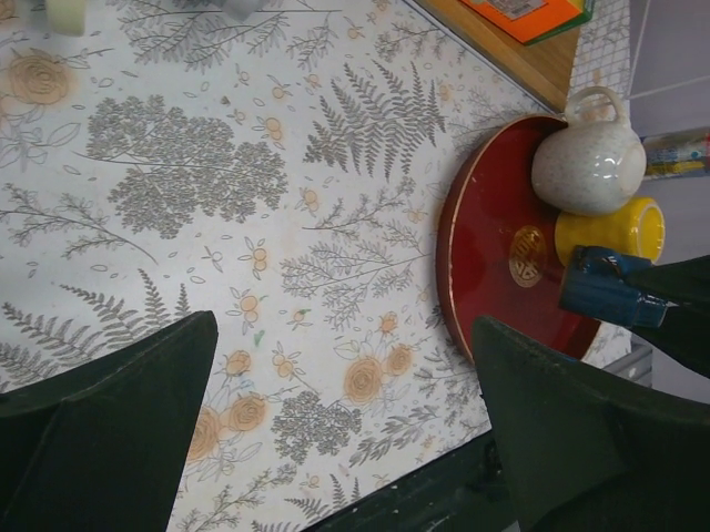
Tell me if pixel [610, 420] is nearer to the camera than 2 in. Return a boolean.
false
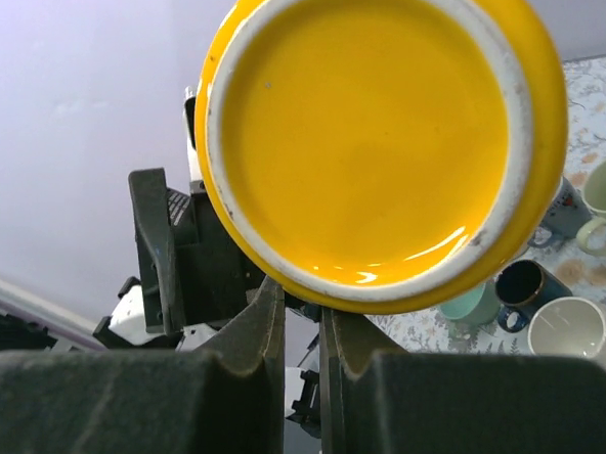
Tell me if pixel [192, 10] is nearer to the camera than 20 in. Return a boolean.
false
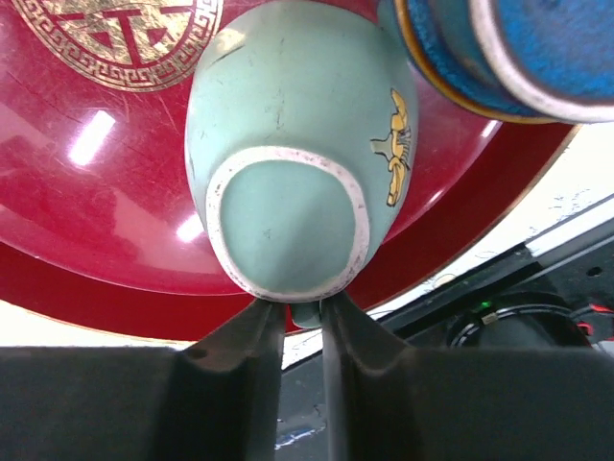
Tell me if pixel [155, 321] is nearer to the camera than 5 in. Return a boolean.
false
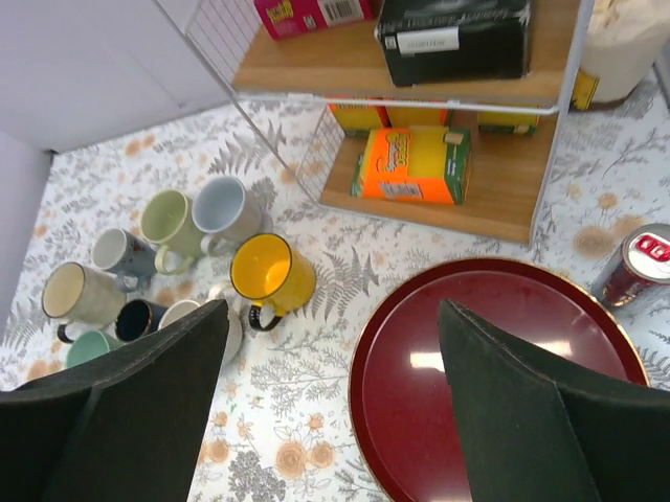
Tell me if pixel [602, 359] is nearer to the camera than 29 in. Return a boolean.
true
